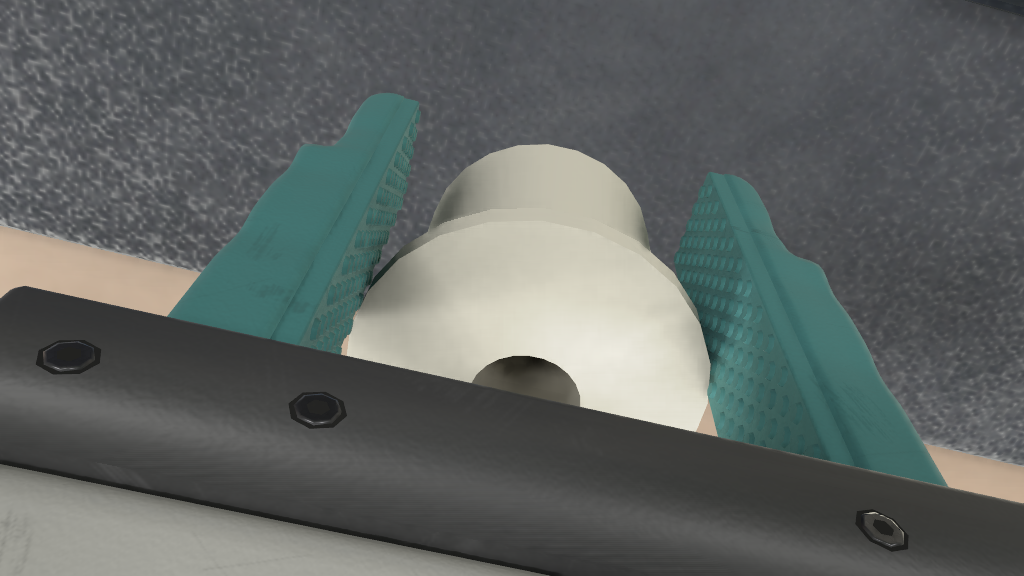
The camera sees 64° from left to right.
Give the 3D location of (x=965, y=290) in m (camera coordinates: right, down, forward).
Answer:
(0.250, 0.001, 0.453)

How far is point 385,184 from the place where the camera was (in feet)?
0.478

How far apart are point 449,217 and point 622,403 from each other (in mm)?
51

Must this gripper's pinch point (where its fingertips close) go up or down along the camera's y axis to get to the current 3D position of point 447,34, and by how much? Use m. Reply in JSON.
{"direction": "up", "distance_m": 0.100}

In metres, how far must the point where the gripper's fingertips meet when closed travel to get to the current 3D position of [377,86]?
0.255

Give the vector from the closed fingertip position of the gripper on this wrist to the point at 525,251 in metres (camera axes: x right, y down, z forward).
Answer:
(-0.007, 0.017, -0.050)

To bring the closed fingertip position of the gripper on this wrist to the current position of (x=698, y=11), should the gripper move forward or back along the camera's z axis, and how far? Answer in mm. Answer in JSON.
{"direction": "forward", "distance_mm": 203}

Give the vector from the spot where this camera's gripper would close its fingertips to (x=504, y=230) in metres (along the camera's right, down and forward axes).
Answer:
(-0.010, 0.014, -0.051)

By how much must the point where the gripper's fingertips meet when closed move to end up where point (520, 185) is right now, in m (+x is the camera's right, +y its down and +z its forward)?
(-0.007, 0.003, -0.020)

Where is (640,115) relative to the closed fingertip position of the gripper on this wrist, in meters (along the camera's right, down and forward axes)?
(0.056, -0.064, 0.230)

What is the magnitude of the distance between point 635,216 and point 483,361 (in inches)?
2.20

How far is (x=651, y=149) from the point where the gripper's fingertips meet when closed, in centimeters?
25.1

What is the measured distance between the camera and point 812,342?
0.121 metres

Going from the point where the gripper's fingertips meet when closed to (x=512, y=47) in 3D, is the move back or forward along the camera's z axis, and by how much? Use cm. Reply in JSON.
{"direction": "forward", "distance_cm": 21.7}

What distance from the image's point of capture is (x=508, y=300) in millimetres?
137

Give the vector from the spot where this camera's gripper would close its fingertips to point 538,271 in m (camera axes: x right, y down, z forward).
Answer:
(-0.005, 0.020, -0.049)

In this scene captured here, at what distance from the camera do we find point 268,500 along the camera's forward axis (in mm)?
60

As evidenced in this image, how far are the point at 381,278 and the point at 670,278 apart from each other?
0.049 meters

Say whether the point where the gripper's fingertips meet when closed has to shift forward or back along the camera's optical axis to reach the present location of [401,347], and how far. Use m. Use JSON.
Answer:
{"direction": "back", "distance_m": 0.040}

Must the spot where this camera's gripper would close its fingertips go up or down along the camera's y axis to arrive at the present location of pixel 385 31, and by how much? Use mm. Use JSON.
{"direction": "up", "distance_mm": 102}
